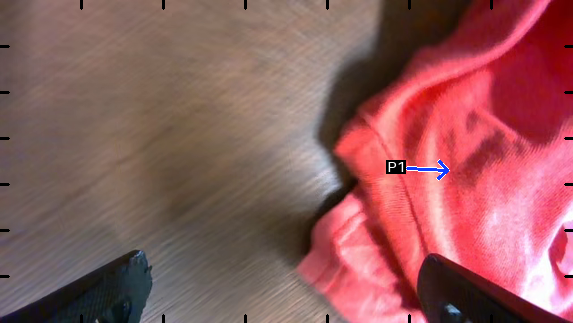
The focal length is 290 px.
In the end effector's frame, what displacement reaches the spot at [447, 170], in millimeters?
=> 71 millimeters right, 15 millimeters up and 41 millimeters forward in the gripper frame.
